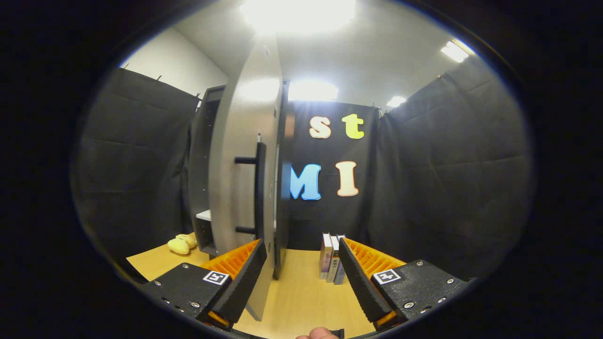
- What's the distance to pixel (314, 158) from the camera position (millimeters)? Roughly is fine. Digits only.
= 1148
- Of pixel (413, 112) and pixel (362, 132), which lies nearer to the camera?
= pixel (413, 112)
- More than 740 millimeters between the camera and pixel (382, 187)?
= Yes
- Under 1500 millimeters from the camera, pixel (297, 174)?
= Yes
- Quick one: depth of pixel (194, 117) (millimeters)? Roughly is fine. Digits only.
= 1107
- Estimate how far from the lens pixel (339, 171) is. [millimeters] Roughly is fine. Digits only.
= 1120
